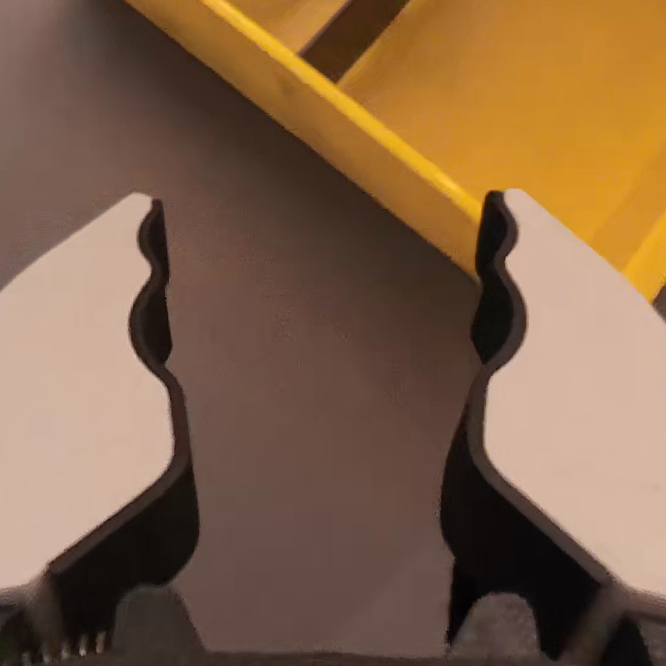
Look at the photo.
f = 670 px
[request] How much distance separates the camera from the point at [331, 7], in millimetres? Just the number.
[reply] 292
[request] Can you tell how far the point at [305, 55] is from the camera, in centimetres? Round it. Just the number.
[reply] 21
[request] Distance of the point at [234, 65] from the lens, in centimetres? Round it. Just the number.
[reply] 24
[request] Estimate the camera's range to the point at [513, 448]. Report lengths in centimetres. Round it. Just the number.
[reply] 8
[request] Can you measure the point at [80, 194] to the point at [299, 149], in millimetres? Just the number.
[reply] 96
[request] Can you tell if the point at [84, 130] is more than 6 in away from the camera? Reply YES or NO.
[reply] YES
